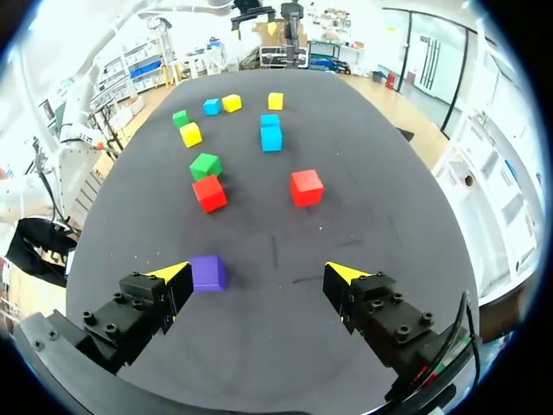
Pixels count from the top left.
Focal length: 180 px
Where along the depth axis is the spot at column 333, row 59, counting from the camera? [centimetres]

294.1cm

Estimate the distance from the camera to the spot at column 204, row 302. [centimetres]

15.7cm

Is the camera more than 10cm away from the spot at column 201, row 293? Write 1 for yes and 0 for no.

1

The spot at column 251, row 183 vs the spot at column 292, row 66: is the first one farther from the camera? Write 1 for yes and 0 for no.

0

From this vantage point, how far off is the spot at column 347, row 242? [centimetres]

19.1cm

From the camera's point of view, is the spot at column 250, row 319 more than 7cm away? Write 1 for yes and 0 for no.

1

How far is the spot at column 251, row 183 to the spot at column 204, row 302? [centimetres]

16.0cm

